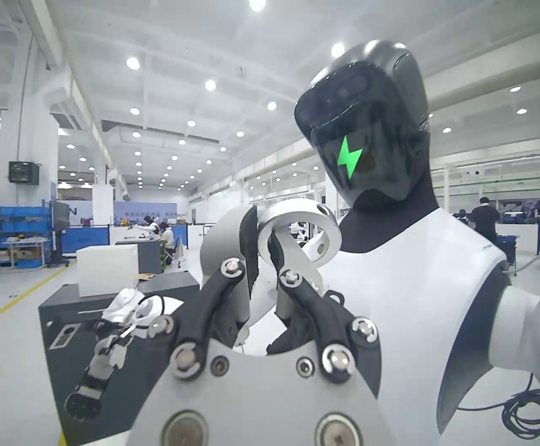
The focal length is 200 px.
Operator: how far away is pixel 445,115 from the camera in this shot
Answer in a sentence.
Robot: From where the picture was taken, pixel 445,115 is about 498 centimetres away.
Operator: Pixel 445,115 is how far from pixel 154,212? Answer in a sentence.
Robot: Going straight from pixel 154,212 to pixel 445,115 covers 910 centimetres.
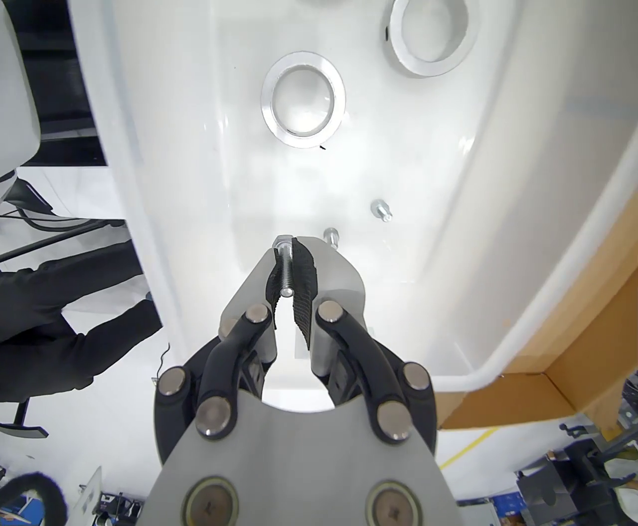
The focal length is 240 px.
Operator: how far away is the threaded steel bolt at 285,272 from the camera in this shot
Answer in a sentence.
Robot: From where the picture was taken, the threaded steel bolt at 285,272 is about 12 centimetres away.
Operator: Pixel 97,25 is how far from the white tray at 504,208? Answer in a sentence.
Robot: Going straight from the white tray at 504,208 to pixel 97,25 covers 26 centimetres.
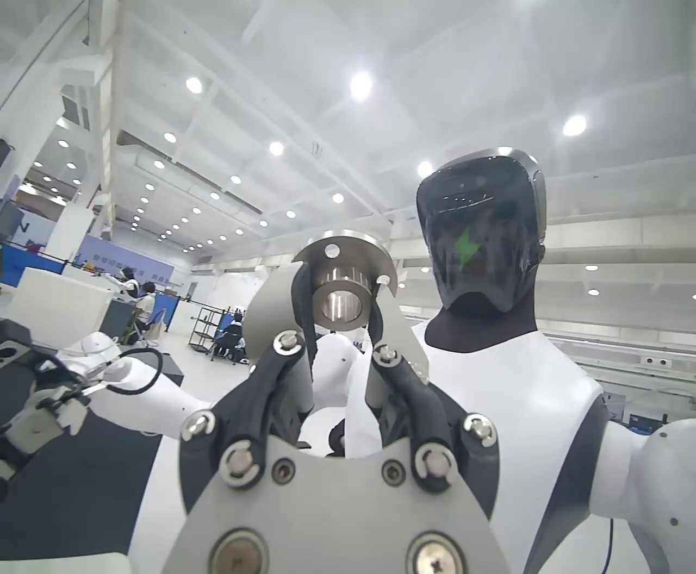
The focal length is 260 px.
Operator: how far away is the round steel flange at 348,255 from the camera in this shot
Answer in a sentence.
Robot: From where the picture was taken, the round steel flange at 348,255 is about 13 centimetres away.
Operator: Pixel 408,92 is how far from the round steel flange at 348,255? Answer in a sentence.
Robot: Going straight from the round steel flange at 348,255 to pixel 408,92 covers 511 centimetres.
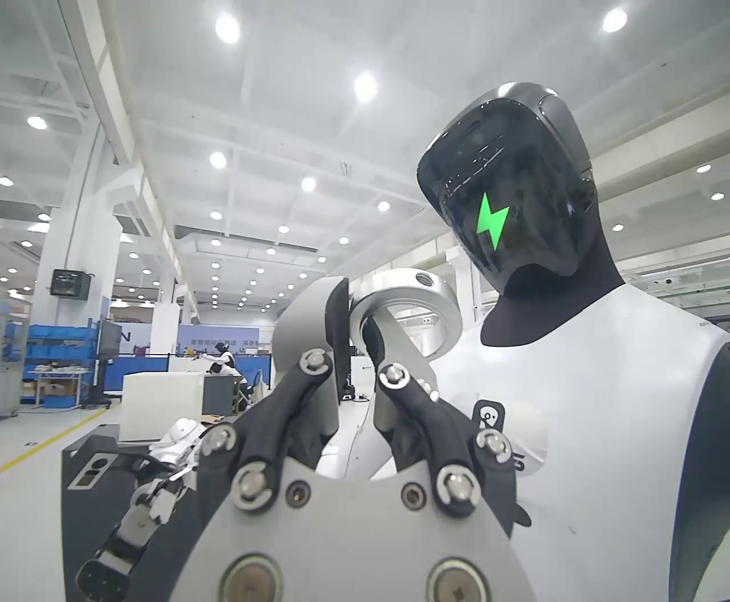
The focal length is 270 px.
Operator: how far away is pixel 258,18 from the camera in this shot
Answer in a sentence.
Robot: From where the picture was taken, pixel 258,18 is about 318 centimetres away.
Operator: Pixel 258,18 is how far from pixel 606,80? Answer in a sentence.
Robot: Going straight from pixel 606,80 to pixel 258,18 covers 462 centimetres.
